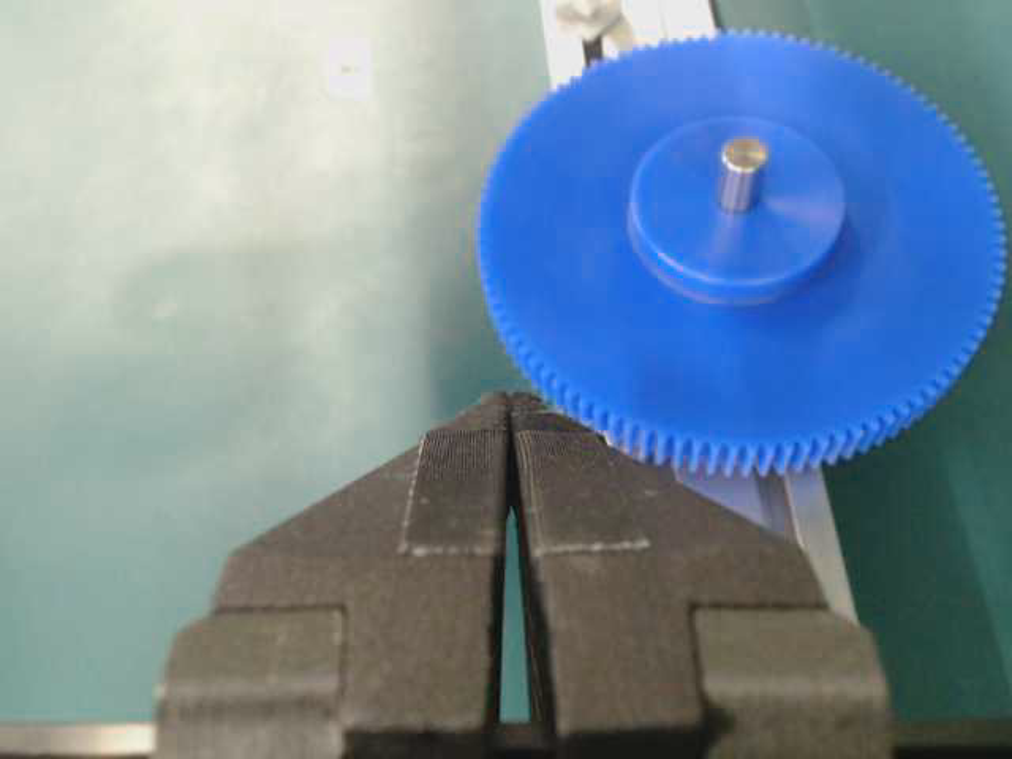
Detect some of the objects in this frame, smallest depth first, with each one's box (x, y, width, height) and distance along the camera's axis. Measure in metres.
- blue plastic gear: [478, 33, 528, 441], 0.272 m
- metal rail: [539, 0, 318, 621], 0.278 m

